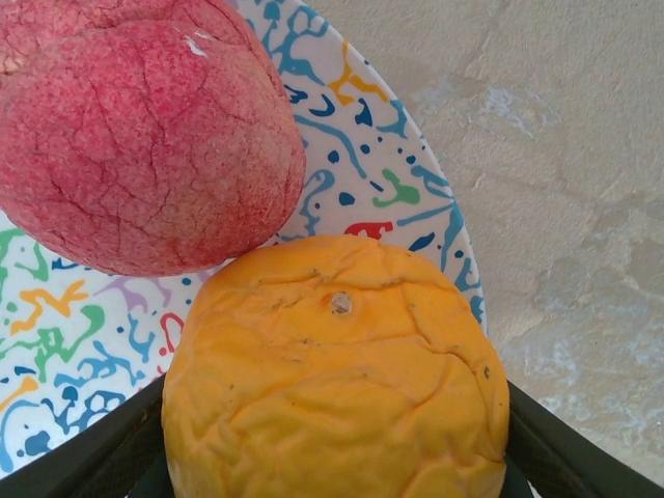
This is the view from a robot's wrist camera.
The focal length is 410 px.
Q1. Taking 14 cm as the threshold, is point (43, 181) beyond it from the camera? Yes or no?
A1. No

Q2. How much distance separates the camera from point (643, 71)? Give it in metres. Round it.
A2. 0.12 m from the camera.

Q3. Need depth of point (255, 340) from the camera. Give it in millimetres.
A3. It's 68 mm away.

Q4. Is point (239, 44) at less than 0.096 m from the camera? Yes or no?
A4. Yes

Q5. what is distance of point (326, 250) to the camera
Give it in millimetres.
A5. About 82 mm.

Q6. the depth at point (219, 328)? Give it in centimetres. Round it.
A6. Depth: 7 cm.

